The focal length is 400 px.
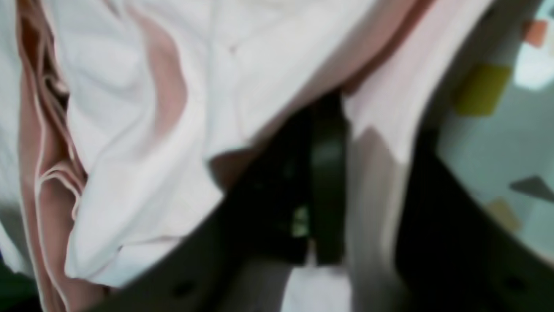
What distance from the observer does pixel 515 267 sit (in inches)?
2.22

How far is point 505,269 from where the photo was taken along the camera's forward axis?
0.056 metres

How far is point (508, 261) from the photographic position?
2.26 inches

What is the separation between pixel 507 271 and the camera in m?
0.056

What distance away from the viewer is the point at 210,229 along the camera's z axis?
0.240 feet

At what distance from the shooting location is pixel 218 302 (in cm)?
5.8

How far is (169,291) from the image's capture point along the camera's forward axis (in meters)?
0.061

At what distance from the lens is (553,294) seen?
1.99 inches

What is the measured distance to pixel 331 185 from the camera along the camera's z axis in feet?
0.288
